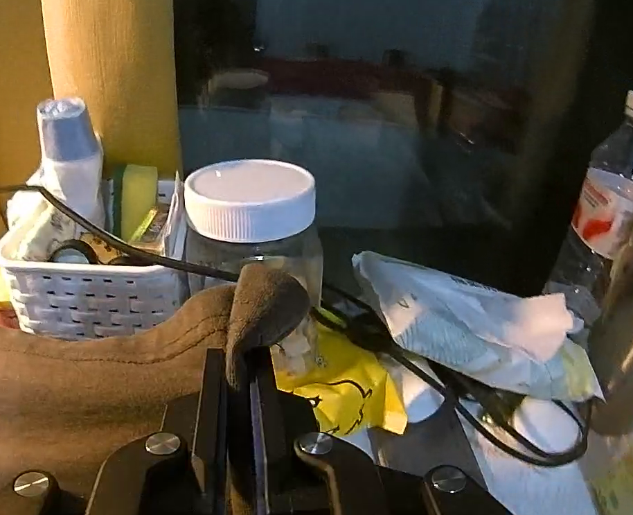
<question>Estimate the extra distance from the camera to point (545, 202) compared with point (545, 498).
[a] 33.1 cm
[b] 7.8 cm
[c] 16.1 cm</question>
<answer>[a] 33.1 cm</answer>
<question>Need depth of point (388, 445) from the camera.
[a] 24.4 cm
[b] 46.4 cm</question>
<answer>[a] 24.4 cm</answer>
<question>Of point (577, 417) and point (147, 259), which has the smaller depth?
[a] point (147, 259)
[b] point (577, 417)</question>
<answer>[a] point (147, 259)</answer>
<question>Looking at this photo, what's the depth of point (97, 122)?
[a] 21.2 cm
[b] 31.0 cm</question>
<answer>[a] 21.2 cm</answer>
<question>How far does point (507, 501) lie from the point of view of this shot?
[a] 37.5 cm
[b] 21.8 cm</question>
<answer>[b] 21.8 cm</answer>
